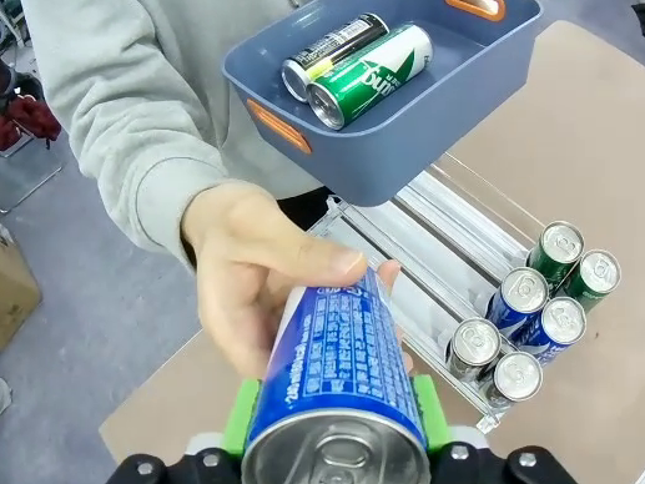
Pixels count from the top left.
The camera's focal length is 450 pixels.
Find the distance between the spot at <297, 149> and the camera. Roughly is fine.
~38 centimeters
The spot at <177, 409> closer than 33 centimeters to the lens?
no
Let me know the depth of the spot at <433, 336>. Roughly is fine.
~57 centimeters
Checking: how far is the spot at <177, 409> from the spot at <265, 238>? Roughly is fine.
~47 centimeters
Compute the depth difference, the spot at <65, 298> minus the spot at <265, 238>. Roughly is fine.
~154 centimeters
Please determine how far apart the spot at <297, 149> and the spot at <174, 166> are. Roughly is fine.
~12 centimeters
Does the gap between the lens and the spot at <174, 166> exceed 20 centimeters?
yes
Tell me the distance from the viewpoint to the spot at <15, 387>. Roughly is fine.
~161 centimeters
